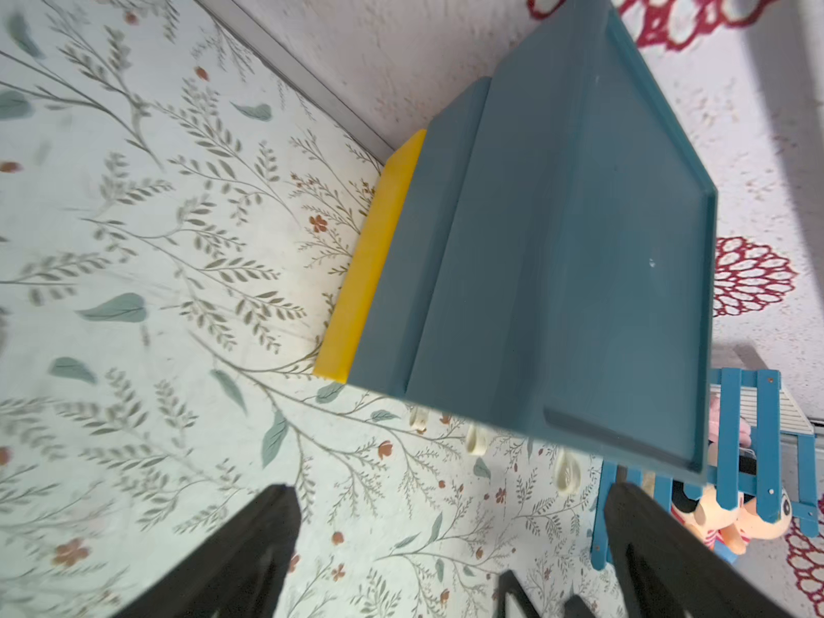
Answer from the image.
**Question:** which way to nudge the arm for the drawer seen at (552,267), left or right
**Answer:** right

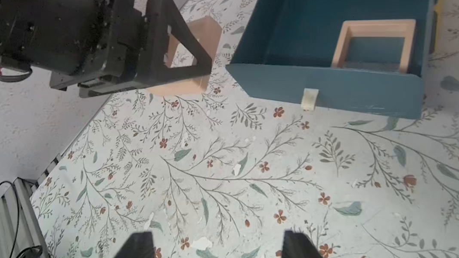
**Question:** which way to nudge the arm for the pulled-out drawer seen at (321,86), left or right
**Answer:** right

